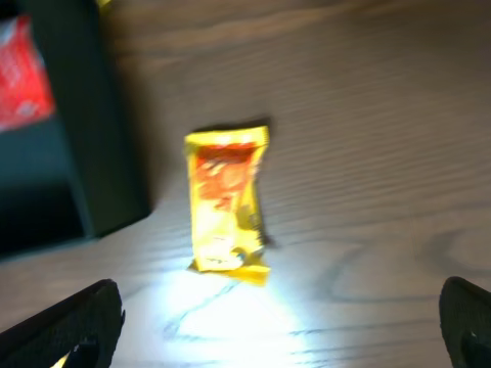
Which side of the fingers is the yellow snack packet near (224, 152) on, and how far over? Answer: left 0.039 m
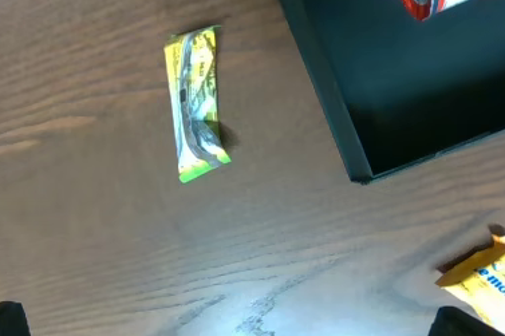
Which side of the fingers is the green packet near (189, 50) on, and how far over? Answer: left 0.027 m
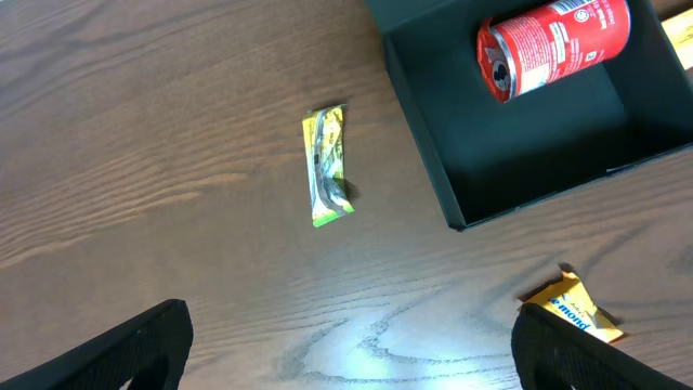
Which side of the fingers is the green packet near (323, 120) on, and how far over? Answer: left 0.026 m
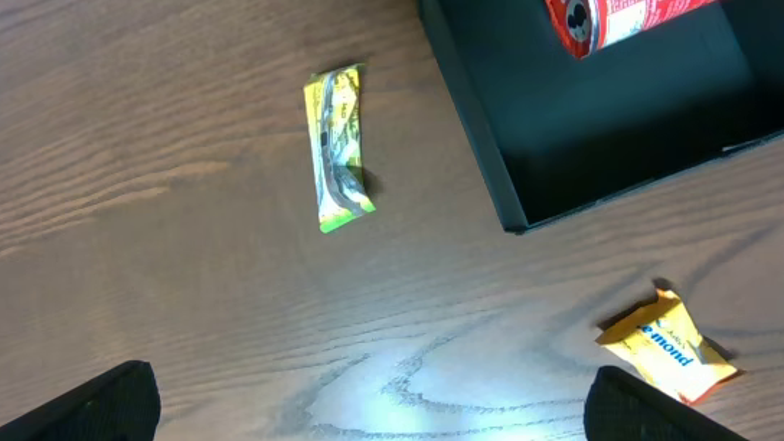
Which side of the fingers is the box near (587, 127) on, and how far over? Answer: right 0.160 m
